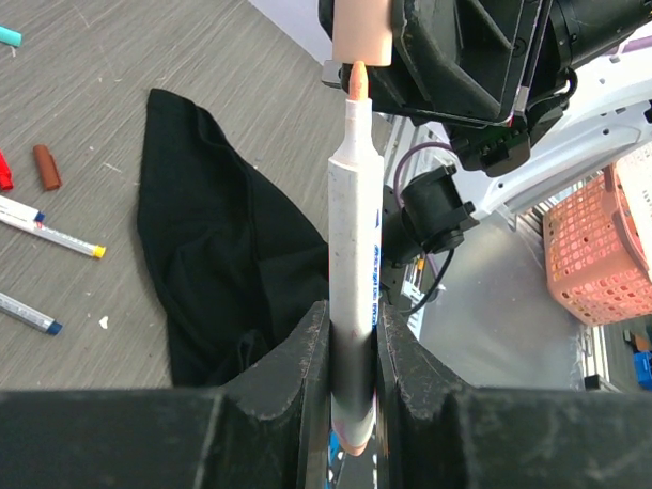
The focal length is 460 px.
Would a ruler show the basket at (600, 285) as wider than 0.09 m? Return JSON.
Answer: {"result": true}
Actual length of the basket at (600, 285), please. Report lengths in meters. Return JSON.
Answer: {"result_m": 0.247}
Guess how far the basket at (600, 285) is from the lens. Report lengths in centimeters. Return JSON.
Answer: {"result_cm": 77.5}
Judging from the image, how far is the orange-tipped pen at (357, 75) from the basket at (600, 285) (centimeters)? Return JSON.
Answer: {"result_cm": 80.2}
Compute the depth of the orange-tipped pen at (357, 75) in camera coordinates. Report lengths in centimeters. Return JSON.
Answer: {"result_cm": 9.2}
